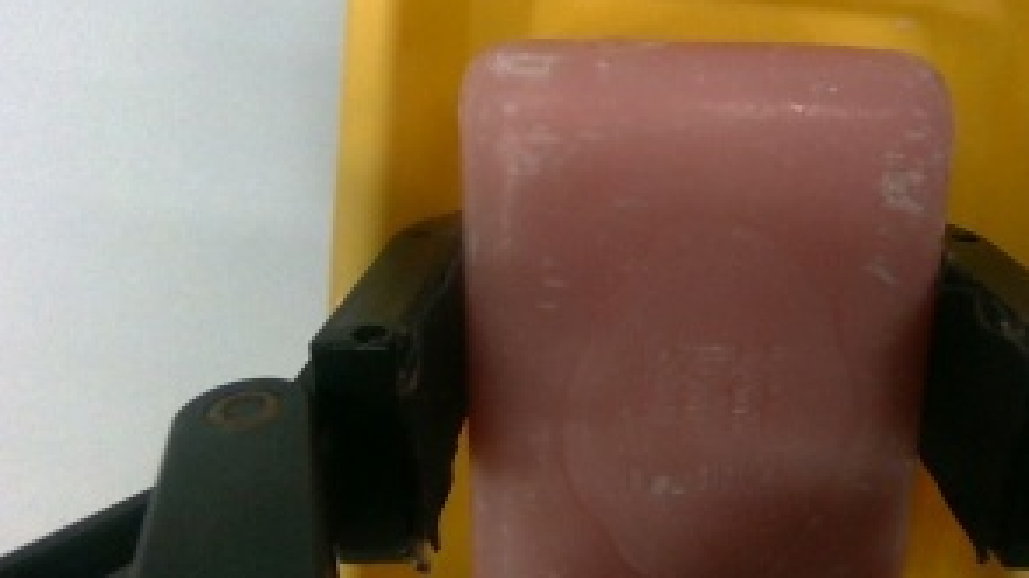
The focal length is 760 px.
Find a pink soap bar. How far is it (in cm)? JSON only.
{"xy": [705, 180], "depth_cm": 6.7}
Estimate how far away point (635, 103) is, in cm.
6.6
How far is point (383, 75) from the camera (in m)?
0.09
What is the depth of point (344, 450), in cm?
6.6
